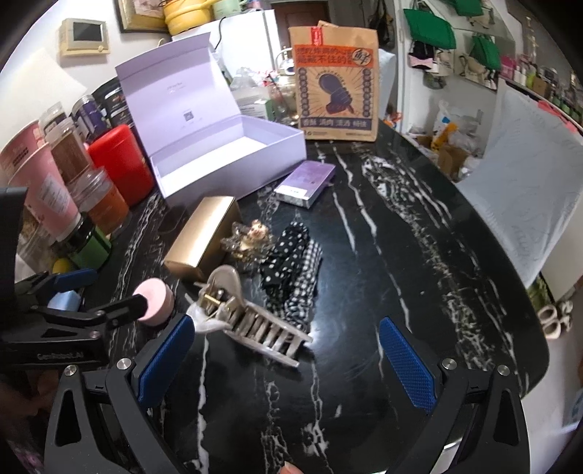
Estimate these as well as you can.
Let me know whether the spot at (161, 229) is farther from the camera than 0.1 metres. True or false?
true
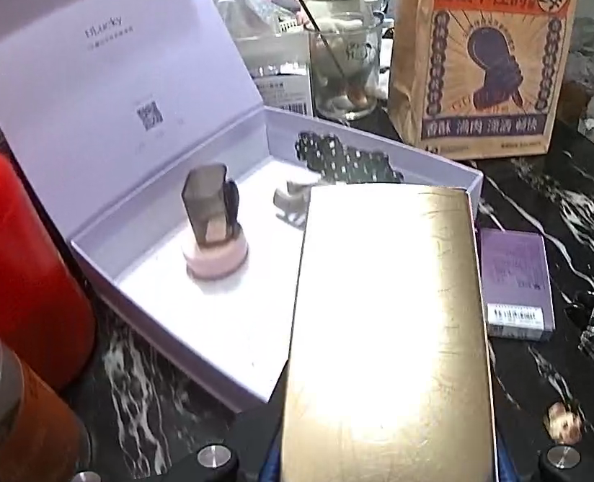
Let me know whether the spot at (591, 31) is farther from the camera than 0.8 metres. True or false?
true
